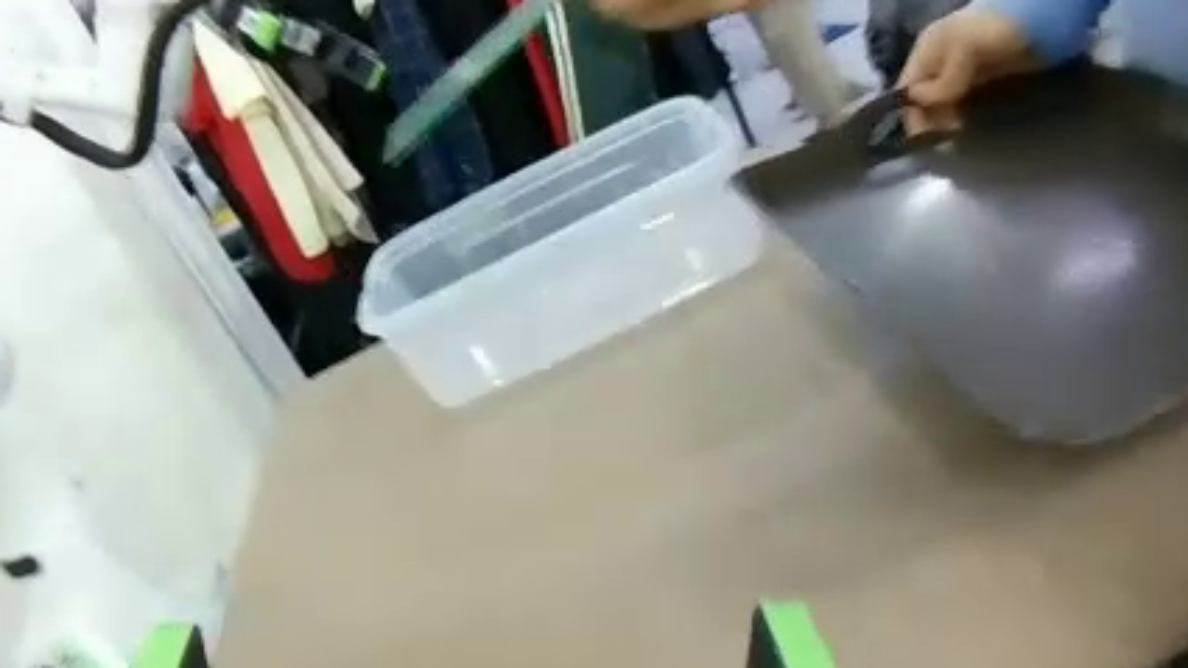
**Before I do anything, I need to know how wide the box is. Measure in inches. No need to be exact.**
11 inches

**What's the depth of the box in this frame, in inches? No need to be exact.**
29 inches

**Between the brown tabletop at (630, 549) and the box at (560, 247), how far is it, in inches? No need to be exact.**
10 inches

